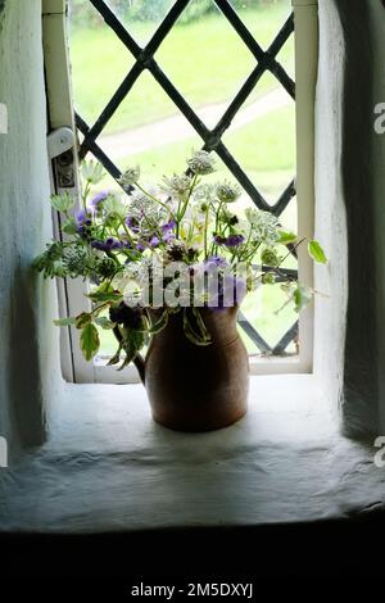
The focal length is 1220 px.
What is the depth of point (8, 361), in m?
1.570
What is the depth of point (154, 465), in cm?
164.5
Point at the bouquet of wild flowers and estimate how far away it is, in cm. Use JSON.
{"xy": [166, 254], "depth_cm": 160.8}
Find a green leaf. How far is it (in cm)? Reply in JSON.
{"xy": [193, 332], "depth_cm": 161.9}
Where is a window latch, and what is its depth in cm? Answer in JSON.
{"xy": [62, 155], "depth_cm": 177.0}
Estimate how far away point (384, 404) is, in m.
1.599
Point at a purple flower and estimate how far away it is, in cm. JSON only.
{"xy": [227, 293], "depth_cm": 162.0}
